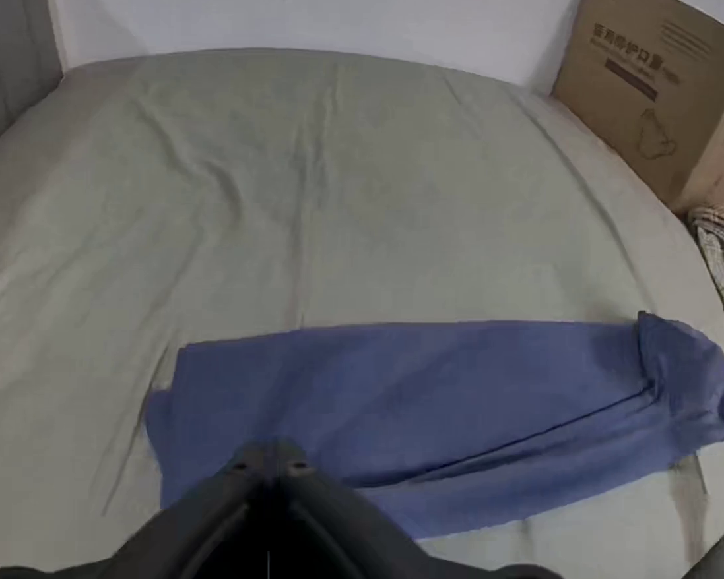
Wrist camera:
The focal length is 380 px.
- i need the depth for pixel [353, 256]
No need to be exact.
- 14 inches
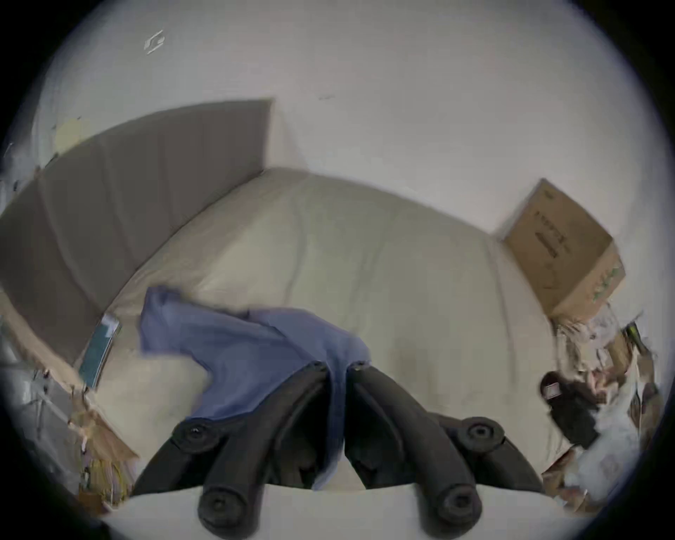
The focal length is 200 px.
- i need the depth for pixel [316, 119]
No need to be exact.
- 30 inches
